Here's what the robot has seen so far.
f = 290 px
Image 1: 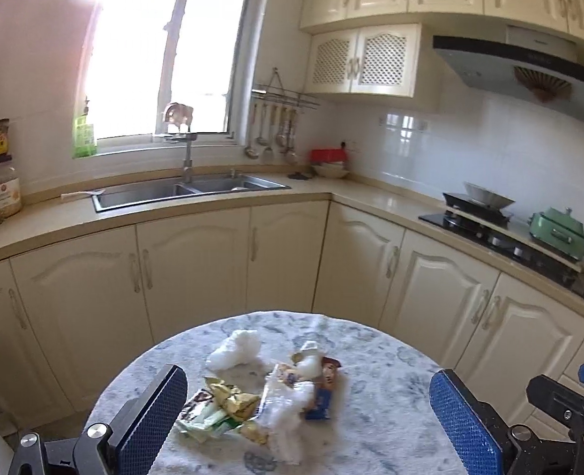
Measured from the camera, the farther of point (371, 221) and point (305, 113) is point (305, 113).
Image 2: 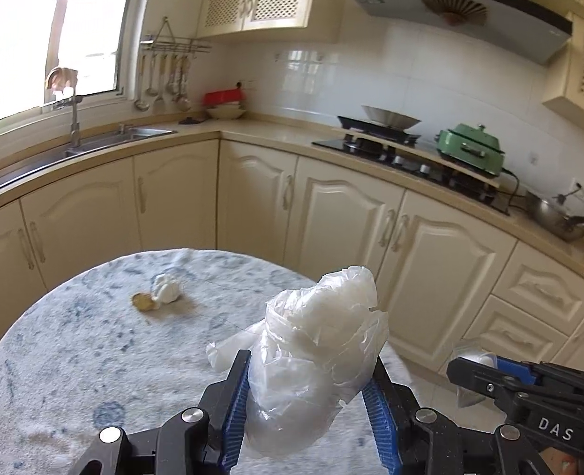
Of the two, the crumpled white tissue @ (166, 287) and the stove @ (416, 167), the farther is the stove.
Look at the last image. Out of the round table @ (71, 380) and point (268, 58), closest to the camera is the round table @ (71, 380).
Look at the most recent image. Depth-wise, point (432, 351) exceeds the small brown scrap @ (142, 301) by 69 cm.
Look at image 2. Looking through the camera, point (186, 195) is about 117 cm away.
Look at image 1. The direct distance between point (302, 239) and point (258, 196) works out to 34 cm.
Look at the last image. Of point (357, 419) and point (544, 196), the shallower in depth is point (357, 419).
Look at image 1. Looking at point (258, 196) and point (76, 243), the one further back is point (258, 196).
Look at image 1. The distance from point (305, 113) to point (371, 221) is 95 cm.
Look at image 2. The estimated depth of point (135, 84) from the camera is 124 cm.
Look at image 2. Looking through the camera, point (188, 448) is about 6 cm away.
